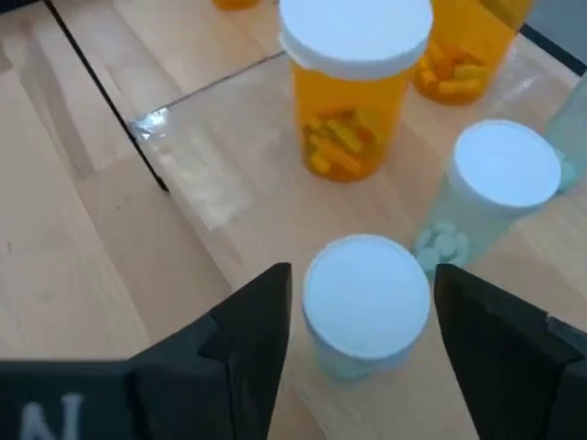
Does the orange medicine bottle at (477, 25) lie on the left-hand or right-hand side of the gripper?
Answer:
Right
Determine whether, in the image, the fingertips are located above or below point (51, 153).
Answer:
Below
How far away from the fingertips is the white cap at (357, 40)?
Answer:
6.7 centimeters
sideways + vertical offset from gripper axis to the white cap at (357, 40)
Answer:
0.1 centimeters left; 6.3 centimeters up
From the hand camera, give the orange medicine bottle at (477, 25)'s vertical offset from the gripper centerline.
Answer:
7.1 centimeters up
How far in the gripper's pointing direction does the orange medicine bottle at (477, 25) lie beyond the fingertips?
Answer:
7.1 centimeters
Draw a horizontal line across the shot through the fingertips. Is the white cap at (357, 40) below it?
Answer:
No
